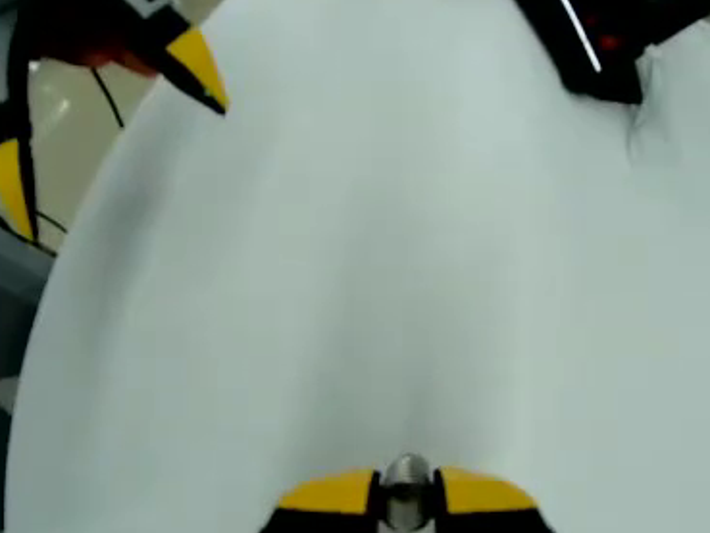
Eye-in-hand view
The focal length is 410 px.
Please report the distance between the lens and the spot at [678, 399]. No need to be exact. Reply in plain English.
The photo places the spot at [678, 399] at a depth of 0.16 metres.
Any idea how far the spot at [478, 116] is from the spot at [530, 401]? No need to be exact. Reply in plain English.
In the real scene, the spot at [478, 116] and the spot at [530, 401] are separated by 0.19 metres, point to point.
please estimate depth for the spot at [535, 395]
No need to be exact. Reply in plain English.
The photo places the spot at [535, 395] at a depth of 0.18 metres.
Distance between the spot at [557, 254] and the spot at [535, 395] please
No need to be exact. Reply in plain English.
Going straight from the spot at [557, 254] to the spot at [535, 395] covers 0.08 metres.
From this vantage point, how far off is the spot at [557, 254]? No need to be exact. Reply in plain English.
Along the camera's viewing axis, the spot at [557, 254] is 0.21 metres out.
